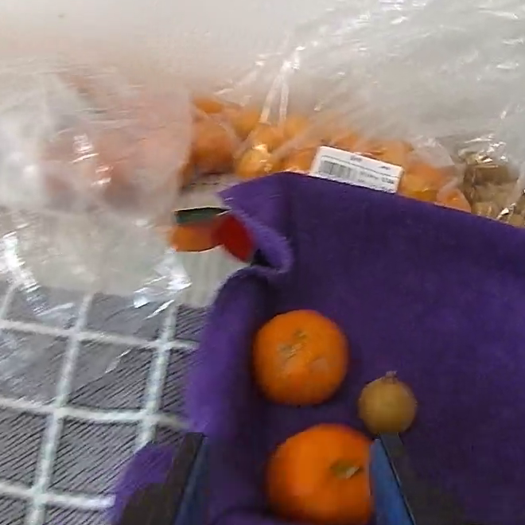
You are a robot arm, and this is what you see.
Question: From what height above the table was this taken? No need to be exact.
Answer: 183 mm

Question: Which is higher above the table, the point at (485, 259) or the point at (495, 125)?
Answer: the point at (495, 125)

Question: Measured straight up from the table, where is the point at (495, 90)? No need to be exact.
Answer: 90 mm

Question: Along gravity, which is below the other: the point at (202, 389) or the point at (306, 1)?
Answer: the point at (202, 389)

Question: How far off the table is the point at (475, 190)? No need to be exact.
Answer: 25 mm

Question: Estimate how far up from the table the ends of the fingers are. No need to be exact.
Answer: 64 mm

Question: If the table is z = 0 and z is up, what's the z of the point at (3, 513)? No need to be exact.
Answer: 0 mm

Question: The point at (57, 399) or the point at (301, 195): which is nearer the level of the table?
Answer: the point at (57, 399)

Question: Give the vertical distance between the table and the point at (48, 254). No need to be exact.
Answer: 23 mm

